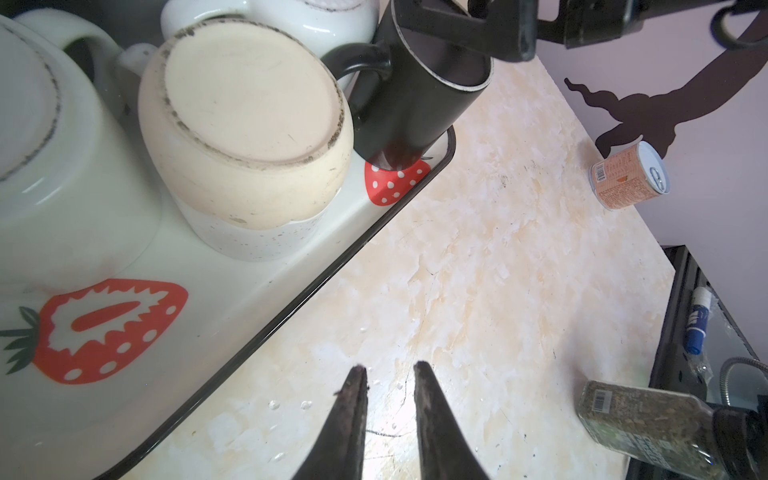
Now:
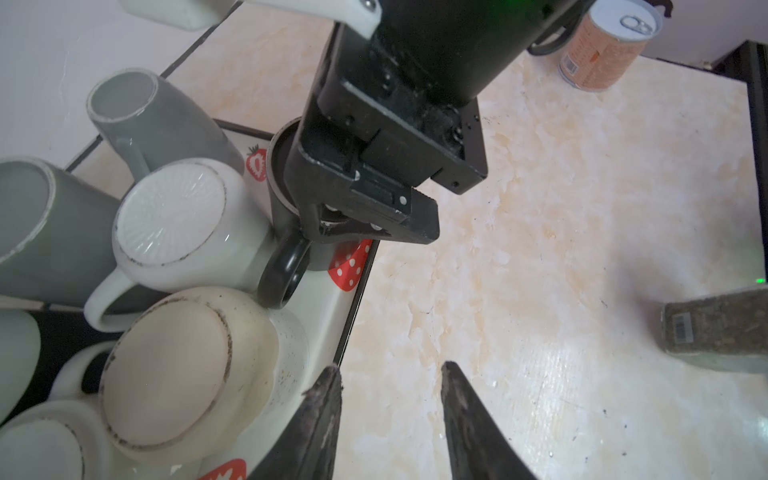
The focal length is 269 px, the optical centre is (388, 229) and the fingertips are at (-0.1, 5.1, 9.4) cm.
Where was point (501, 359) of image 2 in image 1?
[471, 350]
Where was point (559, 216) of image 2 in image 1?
[551, 271]
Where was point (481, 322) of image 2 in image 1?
[469, 310]
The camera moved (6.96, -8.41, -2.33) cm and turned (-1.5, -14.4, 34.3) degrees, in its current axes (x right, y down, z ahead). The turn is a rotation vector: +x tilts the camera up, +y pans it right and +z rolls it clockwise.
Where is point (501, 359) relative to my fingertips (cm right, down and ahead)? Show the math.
Same point in image 1: (471, 350)
Lens distortion: small
Corrected for the turn = (471, 350) rotated by (1.5, 14.4, -34.3) degrees = (611, 261)
Parallax in x = 611 - 501 = 110 px
Pixels from centre = 611 - 388 = 223 px
Depth = (focal length * move right - pixels from centre * move ahead) / parallax = (269 * 6.96 - 223 * (-2.33)) / 110 = (1872.24 - (-519.59)) / 110 = 2391.83 / 110 = 21.7 cm
Right of the camera: about 9.1 cm
Down from the camera: about 9.9 cm
From the fingertips = (right, down, depth) - fingertips = (9.1, 9.9, 21.7) - (-0.1, 5.1, 9.4) = (9.2, 4.8, 12.3) cm
If I closed now, would that point be between the fingertips? no
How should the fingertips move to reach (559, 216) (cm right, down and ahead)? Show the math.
Same point in image 1: (551, 271)
Lens distortion: small
Corrected for the turn = (551, 271) rotated by (1.5, 14.4, -34.3) degrees = (651, 129)
Parallax in x = 651 - 559 = 92 px
Pixels from centre = 651 - 388 = 263 px
Depth = (focal length * move right - pixels from centre * move ahead) / parallax = (269 * 6.96 - 263 * (-2.33)) / 92 = (1872.24 - (-612.79)) / 92 = 2485.03 / 92 = 27.0 cm
Right of the camera = (x - centre x) * depth / focal length = (559 - 388) * 27.0 / 269 = 17.2 cm
Down from the camera = (y - centre y) * depth / focal length = (216 - 229) * 27.0 / 269 = -1.3 cm
From the fingertips = (right, down, depth) - fingertips = (17.2, -1.3, 27.0) - (-0.1, 5.1, 9.4) = (17.3, -6.4, 17.6) cm
If I closed now, would that point be between the fingertips? no
